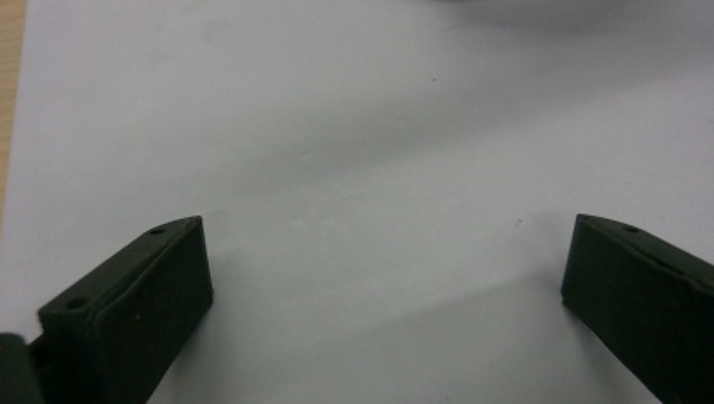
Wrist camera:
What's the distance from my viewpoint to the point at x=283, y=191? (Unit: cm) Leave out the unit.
11.0
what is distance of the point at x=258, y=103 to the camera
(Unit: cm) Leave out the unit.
12.5
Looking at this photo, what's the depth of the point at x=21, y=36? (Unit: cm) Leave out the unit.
14.4
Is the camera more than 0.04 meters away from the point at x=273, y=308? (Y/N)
Y
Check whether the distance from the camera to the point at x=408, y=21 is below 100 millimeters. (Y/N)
N
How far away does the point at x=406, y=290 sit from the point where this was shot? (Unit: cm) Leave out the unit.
9.7
